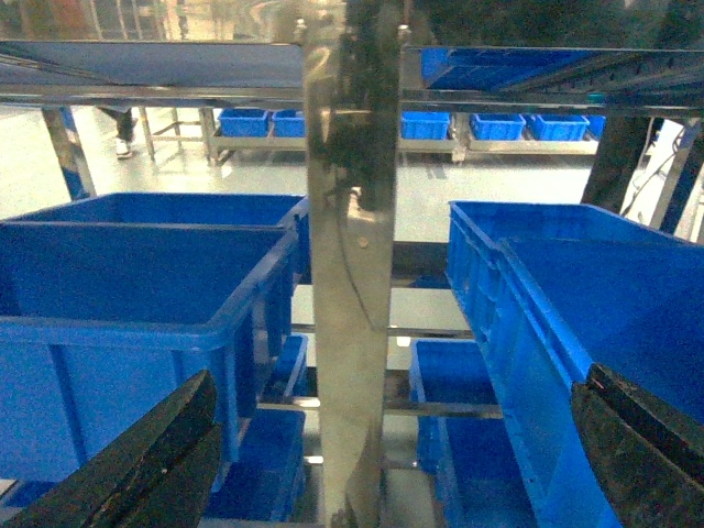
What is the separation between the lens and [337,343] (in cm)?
22.9

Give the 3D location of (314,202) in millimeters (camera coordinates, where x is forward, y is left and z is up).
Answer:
(189, 20, 31)

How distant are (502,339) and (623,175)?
1.082 metres

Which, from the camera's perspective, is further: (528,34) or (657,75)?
(657,75)

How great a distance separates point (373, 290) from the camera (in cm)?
21.2

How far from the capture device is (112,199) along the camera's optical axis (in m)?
0.977

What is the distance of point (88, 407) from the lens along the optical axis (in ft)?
1.215

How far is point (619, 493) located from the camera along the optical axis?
0.286 ft

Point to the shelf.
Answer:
(352, 331)

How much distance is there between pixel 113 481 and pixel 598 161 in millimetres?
1557

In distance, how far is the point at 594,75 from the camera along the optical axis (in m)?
0.407

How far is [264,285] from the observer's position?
0.459m

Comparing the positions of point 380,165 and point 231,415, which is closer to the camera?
point 380,165

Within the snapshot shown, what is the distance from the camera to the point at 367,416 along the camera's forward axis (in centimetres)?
25.7

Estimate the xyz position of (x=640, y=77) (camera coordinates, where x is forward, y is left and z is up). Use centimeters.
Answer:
(32.1, -20.2, 14.4)

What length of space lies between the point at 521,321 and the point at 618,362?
10.10 inches

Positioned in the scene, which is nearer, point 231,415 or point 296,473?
point 231,415
